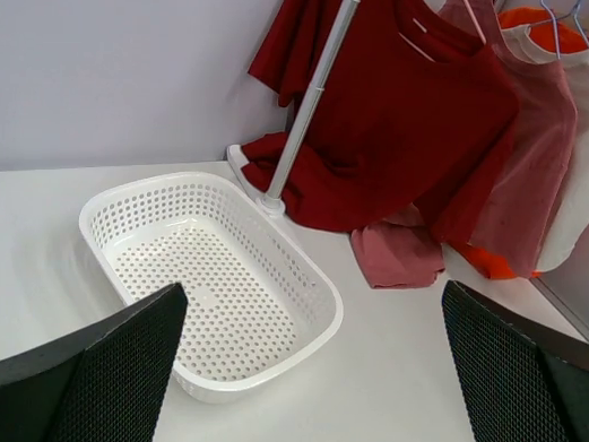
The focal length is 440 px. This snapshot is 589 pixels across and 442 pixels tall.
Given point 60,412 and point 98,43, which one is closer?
point 60,412

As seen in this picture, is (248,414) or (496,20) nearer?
(248,414)

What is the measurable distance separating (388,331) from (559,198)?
337mm

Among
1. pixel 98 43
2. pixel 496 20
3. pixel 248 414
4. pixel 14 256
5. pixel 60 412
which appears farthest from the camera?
pixel 496 20

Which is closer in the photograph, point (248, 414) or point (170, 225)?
point (248, 414)

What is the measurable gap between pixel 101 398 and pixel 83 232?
52.9 cm

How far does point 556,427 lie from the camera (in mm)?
75

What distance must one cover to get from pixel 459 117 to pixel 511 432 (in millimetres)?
663

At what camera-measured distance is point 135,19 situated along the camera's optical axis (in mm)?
679

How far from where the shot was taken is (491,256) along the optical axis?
2.691 feet

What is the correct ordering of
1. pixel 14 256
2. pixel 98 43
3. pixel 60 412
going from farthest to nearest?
pixel 98 43 → pixel 14 256 → pixel 60 412

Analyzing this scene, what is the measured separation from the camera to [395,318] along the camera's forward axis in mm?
697

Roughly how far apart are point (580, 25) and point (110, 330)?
0.93 metres

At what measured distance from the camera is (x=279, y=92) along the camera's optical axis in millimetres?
859

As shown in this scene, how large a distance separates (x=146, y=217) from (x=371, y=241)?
388 mm

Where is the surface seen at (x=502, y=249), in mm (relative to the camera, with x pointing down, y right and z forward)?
(50, 369, 762)

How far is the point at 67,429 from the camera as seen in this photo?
0.08 meters

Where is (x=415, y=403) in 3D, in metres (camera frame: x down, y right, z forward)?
(0.251, 0.167, 0.589)

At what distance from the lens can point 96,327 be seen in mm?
105

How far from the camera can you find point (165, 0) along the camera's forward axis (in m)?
0.68

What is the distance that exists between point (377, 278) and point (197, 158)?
43.0 centimetres

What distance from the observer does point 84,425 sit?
0.09m

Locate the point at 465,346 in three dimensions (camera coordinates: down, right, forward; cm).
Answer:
(3.6, 4.9, 12.3)
